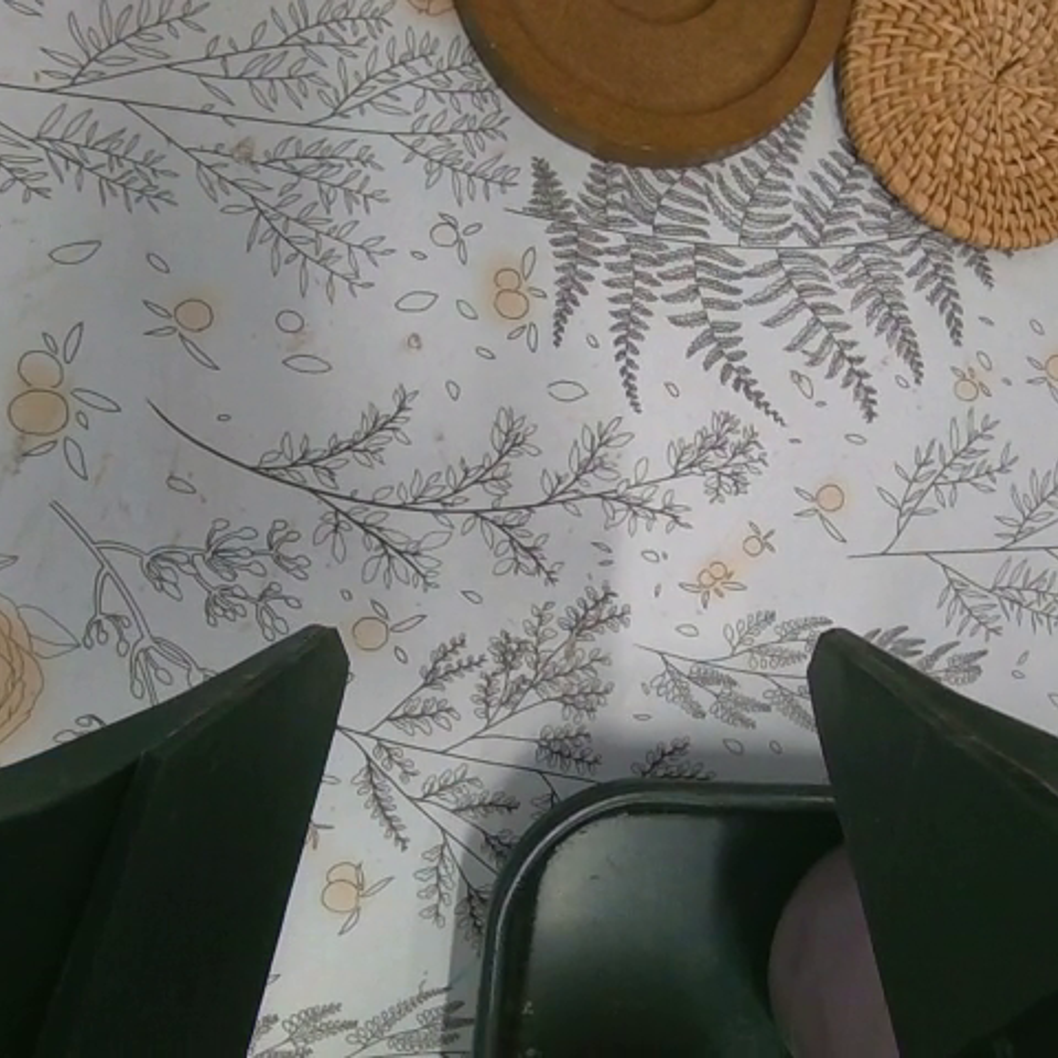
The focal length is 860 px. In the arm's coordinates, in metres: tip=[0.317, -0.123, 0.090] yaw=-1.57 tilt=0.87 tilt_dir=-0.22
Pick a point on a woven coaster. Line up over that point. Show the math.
Woven coaster: at (990, 109)
Spot straight below the gripper: (504, 601)
Gap right in the picture ≈ 0.142 m
Gap up in the picture ≈ 0.142 m
Picture right, in the arm's axes = (cos(yaw), sin(yaw)) = (cos(-1.57), sin(-1.57)) = (0.001, -1.000)
Picture up, in the arm's axes = (-sin(yaw), cos(yaw)) = (1.000, 0.001)
Move = gap right × picture right + gap up × picture up = 0.142 × (0.001, -1.000) + 0.142 × (1.000, 0.001) = (0.142, -0.142) m
New position = tip + move = (0.317, -0.123) + (0.142, -0.142) = (0.459, -0.265) m
Distance to move = √(0.142² + (-0.142)²) = 0.201 m
Already lined up (within 0.02 m)? 0.201 ≥ 0.02, so no
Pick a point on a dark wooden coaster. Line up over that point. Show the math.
Dark wooden coaster: at (646, 82)
Spot straight below the gripper: (504, 601)
Gap right in the picture ≈ 0.036 m
Gap up in the picture ≈ 0.135 m
Picture right, in the arm's axes = (cos(yaw), sin(yaw)) = (cos(-1.57), sin(-1.57)) = (0.001, -1.000)
Picture up, in the arm's axes = (-sin(yaw), cos(yaw)) = (1.000, 0.001)
Move = gap right × picture right + gap up × picture up = 0.036 × (0.001, -1.000) + 0.135 × (1.000, 0.001) = (0.135, -0.036) m
New position = tip + move = (0.317, -0.123) + (0.135, -0.036) = (0.452, -0.159) m
Distance to move = √(0.135² + (-0.036)²) = 0.140 m
Already lined up (within 0.02 m)? 0.140 ≥ 0.02, so no
